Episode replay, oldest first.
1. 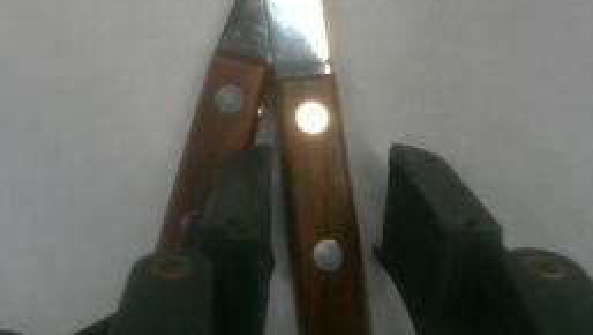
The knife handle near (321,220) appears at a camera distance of 88 mm.
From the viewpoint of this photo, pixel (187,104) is 115 mm away.
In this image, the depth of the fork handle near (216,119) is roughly 102 mm.
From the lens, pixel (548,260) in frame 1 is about 69 mm away.
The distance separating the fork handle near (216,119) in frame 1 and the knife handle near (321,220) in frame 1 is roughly 32 mm.
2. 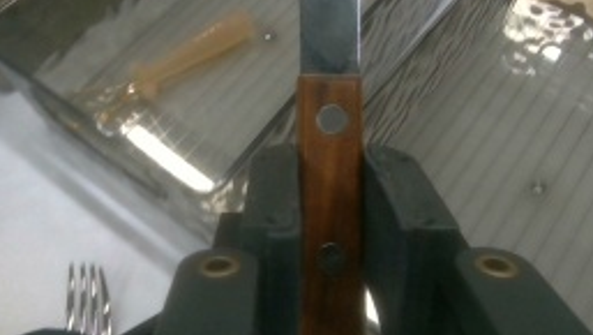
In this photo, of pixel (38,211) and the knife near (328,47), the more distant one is pixel (38,211).
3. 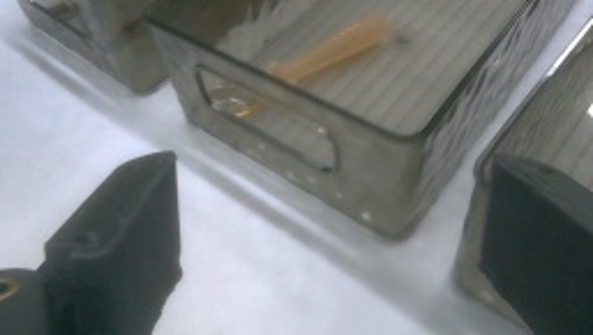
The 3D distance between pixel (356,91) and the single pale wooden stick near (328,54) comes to 29 mm.
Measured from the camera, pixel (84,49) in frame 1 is 115 mm away.
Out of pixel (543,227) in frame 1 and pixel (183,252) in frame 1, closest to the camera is pixel (183,252) in frame 1.
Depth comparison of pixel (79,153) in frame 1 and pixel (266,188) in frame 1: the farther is pixel (79,153) in frame 1.
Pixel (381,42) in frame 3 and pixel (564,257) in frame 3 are 263 mm apart.
